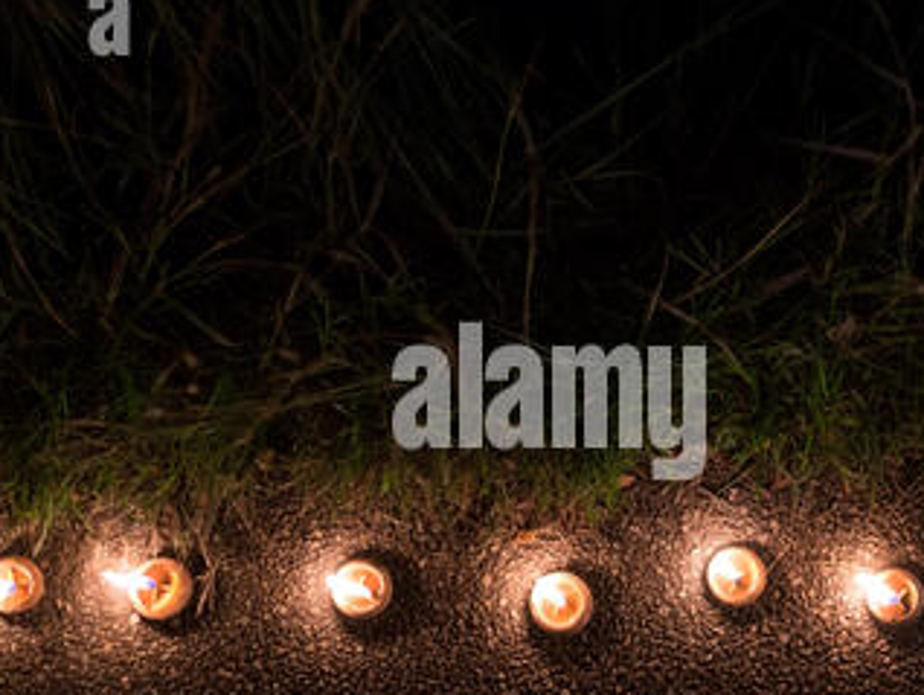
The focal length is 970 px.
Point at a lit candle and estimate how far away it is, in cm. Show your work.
Position in the image: (155, 588)
Edges: (106, 580), (193, 588)
Size in pixels = sqrt((193 - 106)**2 + (588 - 580)**2) = 87 px
Real size ~ 8.0 cm
Distance = focal length * real size / size in pixels = 970 * 8.0 / 87 = 89.2 cm
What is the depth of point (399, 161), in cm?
85.6
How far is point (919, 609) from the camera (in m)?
0.880
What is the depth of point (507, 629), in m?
0.886
